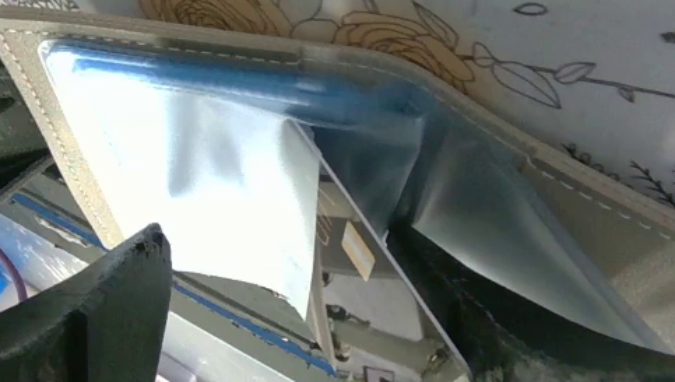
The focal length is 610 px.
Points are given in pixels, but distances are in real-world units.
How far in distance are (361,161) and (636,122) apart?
45 millimetres

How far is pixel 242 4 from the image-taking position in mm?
113

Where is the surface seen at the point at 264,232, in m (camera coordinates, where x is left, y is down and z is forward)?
(0.017, 0.010, 0.143)

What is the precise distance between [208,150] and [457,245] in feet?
0.180

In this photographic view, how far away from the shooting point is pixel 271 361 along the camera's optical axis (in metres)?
0.334

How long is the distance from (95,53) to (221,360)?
35.7 cm

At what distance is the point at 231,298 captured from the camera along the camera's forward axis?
0.289 m

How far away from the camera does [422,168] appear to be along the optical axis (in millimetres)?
117

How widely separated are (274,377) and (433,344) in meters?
0.283

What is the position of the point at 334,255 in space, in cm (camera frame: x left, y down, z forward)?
(0.1, 1.3, 12.5)

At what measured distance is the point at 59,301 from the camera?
93mm

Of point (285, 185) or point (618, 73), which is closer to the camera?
point (618, 73)

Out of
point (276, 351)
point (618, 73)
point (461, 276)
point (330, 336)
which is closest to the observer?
point (618, 73)

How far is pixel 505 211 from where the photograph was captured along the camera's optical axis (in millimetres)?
115

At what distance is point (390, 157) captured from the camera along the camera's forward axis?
113 millimetres

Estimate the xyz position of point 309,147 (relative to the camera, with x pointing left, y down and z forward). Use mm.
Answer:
(5, -8, 111)

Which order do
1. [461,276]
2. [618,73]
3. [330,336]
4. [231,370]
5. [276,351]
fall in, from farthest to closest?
[231,370], [276,351], [330,336], [461,276], [618,73]

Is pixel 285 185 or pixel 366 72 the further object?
pixel 285 185

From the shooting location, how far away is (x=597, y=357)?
0.238 ft

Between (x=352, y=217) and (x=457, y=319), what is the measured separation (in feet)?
0.099

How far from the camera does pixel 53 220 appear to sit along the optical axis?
333 mm

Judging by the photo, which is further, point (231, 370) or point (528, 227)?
point (231, 370)

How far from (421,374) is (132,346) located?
54 mm
